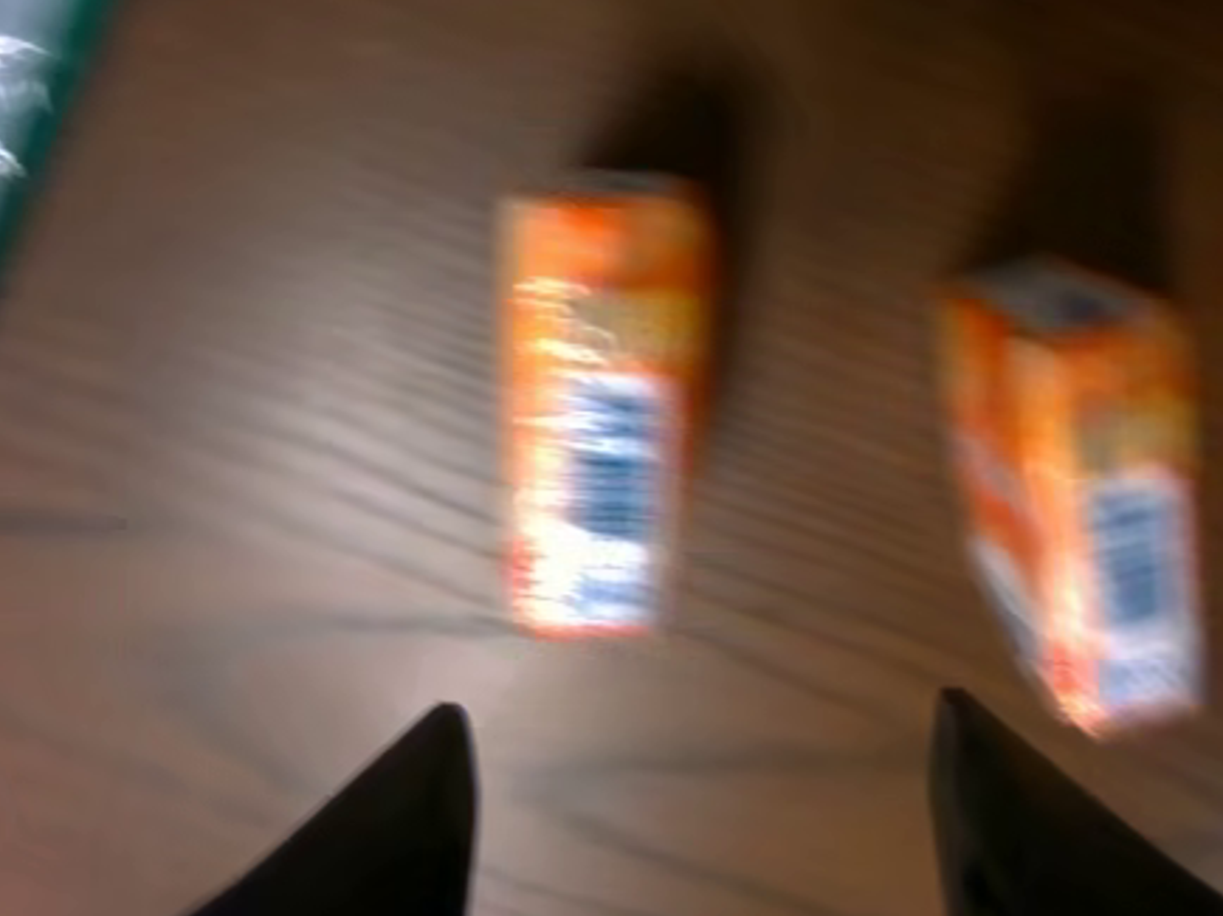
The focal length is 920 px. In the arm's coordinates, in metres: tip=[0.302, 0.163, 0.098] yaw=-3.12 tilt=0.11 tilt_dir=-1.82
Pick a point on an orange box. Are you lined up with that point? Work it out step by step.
Orange box: at (1066, 348)
Where the gripper would land: (675, 533)
Error right in the image ≈ 0.062 m
Error up in the image ≈ 0.032 m
Image right, in the arm's axes = (cos(yaw), sin(yaw)) = (cos(-3.12), sin(-3.12)) = (-1.000, -0.022)
Image up, in the arm's axes = (-sin(yaw), cos(yaw)) = (0.022, -1.000)
Move = error right × image right + error up × image up = 0.062 × (-1.000, -0.022) + 0.032 × (0.022, -1.000) = (-0.061, -0.033) m
New position = tip + move = (0.302, 0.163) + (-0.061, -0.033) = (0.241, 0.130) m
Length of the move = √((-0.061)² + (-0.033)²) = 0.069 m
Lined up (within 0.02 m)? 0.069 ≥ 0.02, so no
